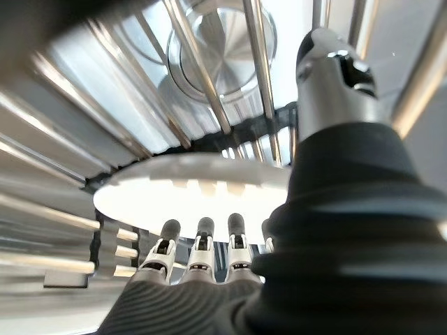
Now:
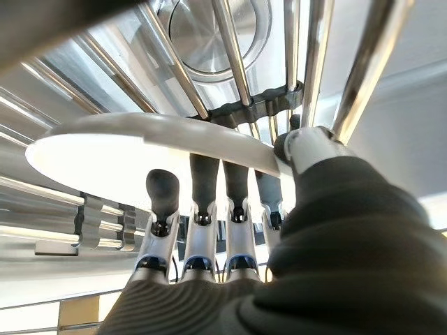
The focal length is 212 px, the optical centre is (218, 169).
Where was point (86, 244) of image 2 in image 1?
[103, 273]
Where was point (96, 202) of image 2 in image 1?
[112, 225]
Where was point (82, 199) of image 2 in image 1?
[98, 224]
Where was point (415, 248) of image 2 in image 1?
on the gripper
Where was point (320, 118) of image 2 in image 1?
hidden
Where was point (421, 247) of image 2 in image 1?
on the gripper
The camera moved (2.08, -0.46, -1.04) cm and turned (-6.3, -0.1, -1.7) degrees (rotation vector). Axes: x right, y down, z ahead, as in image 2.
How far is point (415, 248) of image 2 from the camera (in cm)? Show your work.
Match in image 1: it moves with the camera, so can't triangulate
Depth by eye ~ 4.1 cm
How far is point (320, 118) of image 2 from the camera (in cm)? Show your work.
Match in image 1: hidden, so can't triangulate
Depth by eye ~ 34.2 cm
